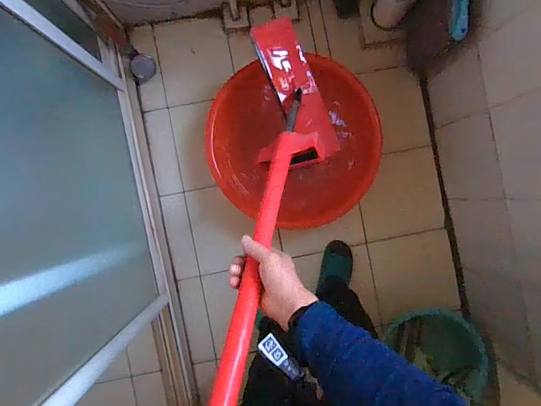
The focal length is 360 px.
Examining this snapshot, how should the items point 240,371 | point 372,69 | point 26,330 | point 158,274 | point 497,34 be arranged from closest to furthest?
point 240,371 → point 26,330 → point 497,34 → point 158,274 → point 372,69

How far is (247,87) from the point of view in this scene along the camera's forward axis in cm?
106.3

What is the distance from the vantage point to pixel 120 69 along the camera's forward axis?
3.722 ft

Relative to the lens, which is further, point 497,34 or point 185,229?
point 185,229

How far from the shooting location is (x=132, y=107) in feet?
3.67

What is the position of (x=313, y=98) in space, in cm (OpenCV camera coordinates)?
(11.2, -27.1, 91.7)

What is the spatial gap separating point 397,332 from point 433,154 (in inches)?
23.91

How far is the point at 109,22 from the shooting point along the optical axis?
1.05 m

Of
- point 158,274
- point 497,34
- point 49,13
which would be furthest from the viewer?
point 158,274

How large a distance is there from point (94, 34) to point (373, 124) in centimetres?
85.5

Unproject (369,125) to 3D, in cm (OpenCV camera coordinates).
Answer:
(29.4, -22.9, 104.3)

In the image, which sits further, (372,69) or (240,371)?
(372,69)

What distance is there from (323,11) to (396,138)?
1.660ft

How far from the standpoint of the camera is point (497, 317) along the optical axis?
106.0 centimetres

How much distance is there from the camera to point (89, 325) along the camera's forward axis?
0.81 metres

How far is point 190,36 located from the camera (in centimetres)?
113.0

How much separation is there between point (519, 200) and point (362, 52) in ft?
2.28

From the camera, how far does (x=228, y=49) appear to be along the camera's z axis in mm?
1178

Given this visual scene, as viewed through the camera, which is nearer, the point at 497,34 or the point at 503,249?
the point at 497,34

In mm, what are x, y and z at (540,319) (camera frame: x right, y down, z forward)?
(698, 301, 901)

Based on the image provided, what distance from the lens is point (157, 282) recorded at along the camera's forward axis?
3.647ft

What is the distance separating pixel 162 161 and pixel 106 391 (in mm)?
751

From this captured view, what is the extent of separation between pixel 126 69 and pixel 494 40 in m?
1.05
